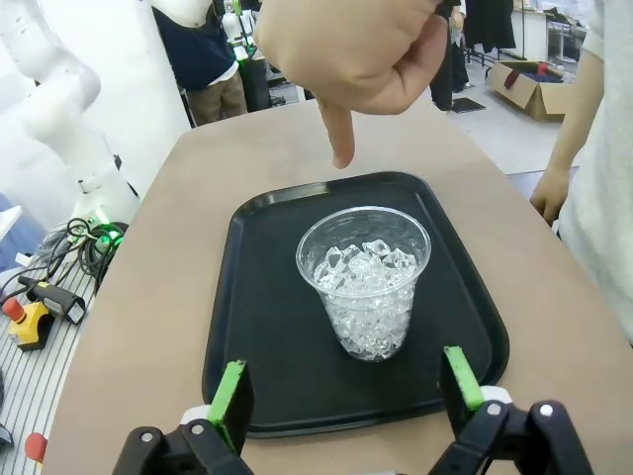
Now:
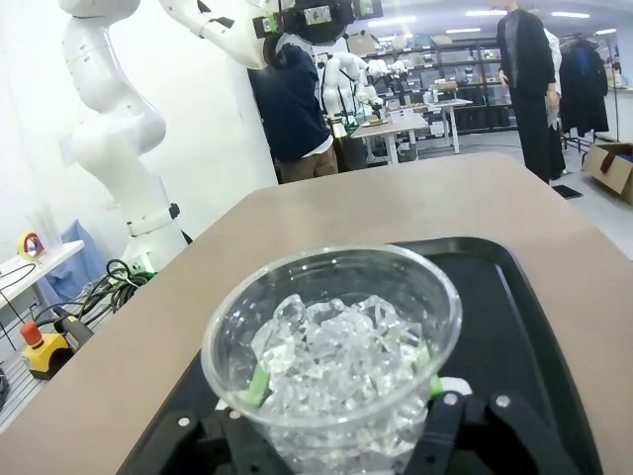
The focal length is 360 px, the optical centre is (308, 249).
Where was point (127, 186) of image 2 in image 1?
[75, 147]
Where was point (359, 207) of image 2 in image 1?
[297, 146]
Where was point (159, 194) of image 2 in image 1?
[104, 149]
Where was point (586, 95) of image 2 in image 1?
[491, 15]
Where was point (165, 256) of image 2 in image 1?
[117, 206]
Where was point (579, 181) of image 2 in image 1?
[482, 94]
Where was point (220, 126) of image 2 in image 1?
[130, 66]
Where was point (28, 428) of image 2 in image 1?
[84, 387]
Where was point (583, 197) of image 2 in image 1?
[486, 110]
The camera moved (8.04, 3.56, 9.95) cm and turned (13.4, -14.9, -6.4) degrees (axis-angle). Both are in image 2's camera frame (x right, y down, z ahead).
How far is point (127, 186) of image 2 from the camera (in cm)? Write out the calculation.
Same point in image 1: (75, 147)
Lens distortion: too large to triangulate
Depth ~ 65.8 cm
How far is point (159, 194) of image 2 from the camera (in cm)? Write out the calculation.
Same point in image 1: (104, 149)
Lens distortion: too large to triangulate
Depth ~ 71.6 cm
